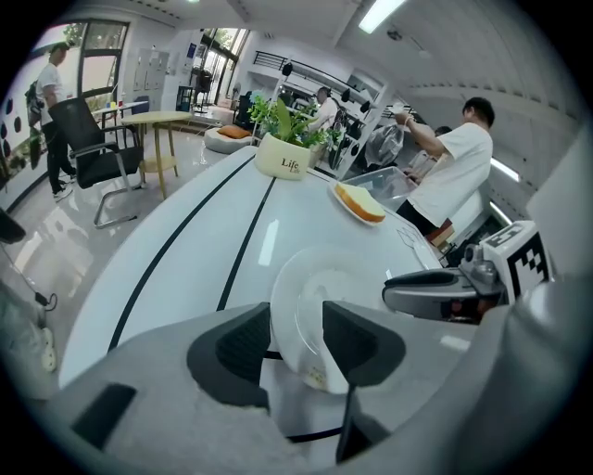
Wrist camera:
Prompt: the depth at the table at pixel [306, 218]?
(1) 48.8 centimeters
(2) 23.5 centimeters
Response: (2) 23.5 centimeters

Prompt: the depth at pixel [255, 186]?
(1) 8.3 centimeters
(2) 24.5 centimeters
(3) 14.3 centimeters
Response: (2) 24.5 centimeters

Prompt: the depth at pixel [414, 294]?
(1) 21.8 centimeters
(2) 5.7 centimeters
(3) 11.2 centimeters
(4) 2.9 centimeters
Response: (3) 11.2 centimeters

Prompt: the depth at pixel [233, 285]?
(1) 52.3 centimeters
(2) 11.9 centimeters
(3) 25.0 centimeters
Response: (2) 11.9 centimeters

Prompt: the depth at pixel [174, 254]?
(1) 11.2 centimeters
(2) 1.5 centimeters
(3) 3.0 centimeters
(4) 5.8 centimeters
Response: (1) 11.2 centimeters

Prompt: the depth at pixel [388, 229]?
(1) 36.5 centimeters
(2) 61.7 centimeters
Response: (1) 36.5 centimeters

